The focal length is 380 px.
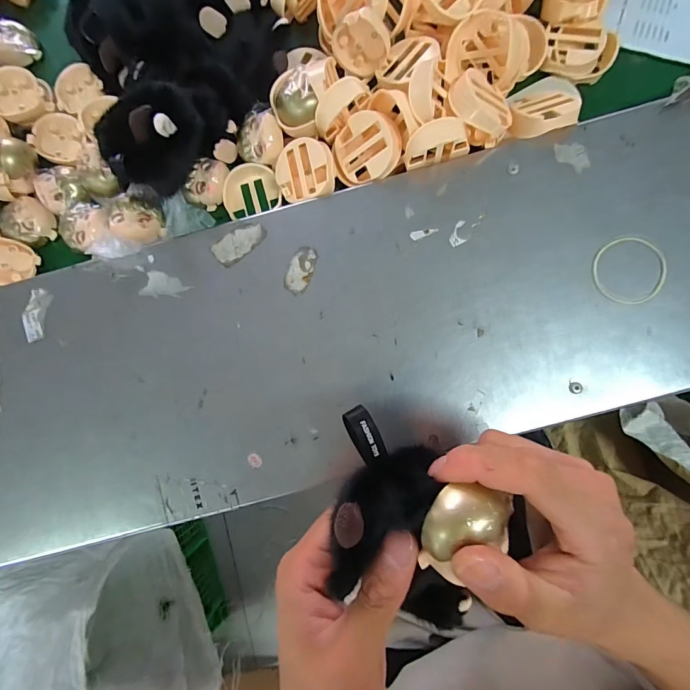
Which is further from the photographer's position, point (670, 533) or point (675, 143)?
point (670, 533)

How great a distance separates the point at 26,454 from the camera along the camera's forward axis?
0.319 metres

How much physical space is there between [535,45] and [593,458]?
586mm

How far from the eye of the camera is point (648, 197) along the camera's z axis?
1.018 feet

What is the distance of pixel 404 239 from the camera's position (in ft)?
1.057

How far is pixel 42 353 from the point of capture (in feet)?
1.069

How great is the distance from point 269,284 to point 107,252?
0.459 ft

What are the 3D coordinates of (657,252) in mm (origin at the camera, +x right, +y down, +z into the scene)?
(252, -75, 304)

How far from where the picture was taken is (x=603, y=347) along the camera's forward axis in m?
0.301

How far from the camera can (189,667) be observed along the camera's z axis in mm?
534

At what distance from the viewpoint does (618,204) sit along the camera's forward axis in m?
0.312

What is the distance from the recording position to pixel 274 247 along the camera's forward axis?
33.0 cm

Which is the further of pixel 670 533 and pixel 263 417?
pixel 670 533

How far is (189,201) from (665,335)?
0.426 m

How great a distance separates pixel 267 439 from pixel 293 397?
0.132ft

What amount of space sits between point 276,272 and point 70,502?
257 mm

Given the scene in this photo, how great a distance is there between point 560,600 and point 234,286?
0.982 feet

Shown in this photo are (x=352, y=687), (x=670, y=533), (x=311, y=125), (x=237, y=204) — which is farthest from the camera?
(x=670, y=533)

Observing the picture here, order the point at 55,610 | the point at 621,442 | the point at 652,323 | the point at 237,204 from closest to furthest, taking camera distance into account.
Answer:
the point at 652,323 → the point at 237,204 → the point at 55,610 → the point at 621,442

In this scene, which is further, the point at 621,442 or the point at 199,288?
the point at 621,442

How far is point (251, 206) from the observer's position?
36.7 centimetres

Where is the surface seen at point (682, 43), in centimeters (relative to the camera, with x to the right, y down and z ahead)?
(31.3, -27.9, 34.9)

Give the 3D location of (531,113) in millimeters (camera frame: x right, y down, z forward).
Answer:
(157, -195, 316)
